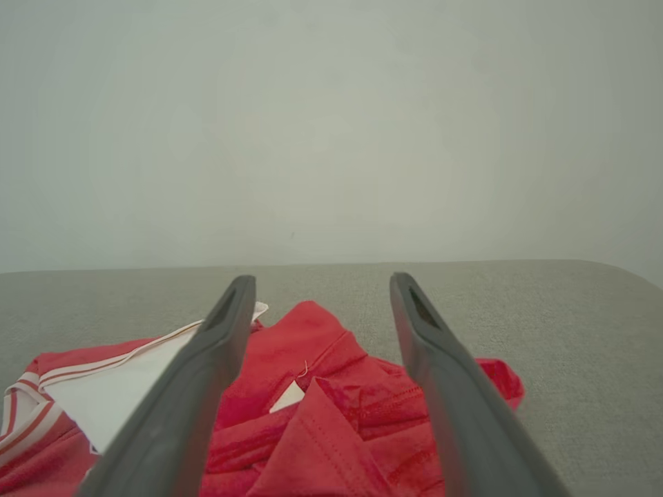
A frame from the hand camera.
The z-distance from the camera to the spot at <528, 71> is 0.520 meters.
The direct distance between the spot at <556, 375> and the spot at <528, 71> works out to 0.469 meters.
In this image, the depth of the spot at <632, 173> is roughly 0.545 meters.
